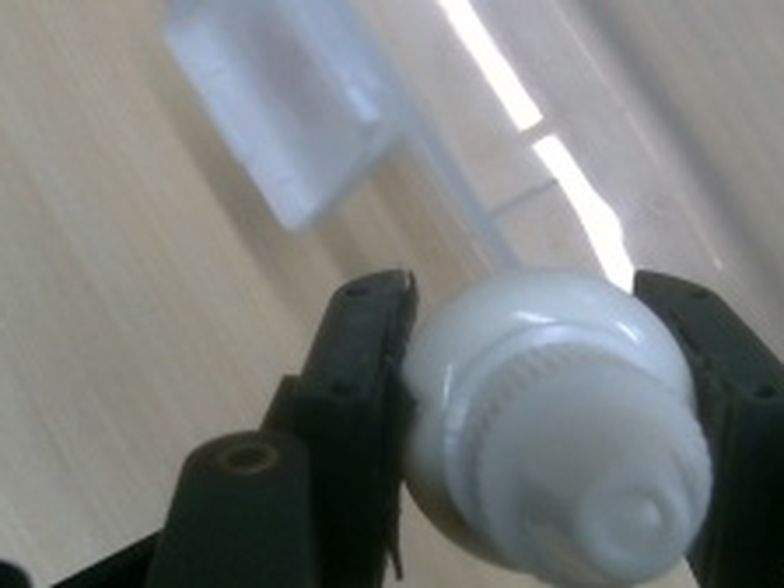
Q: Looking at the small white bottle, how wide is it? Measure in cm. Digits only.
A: 3.0
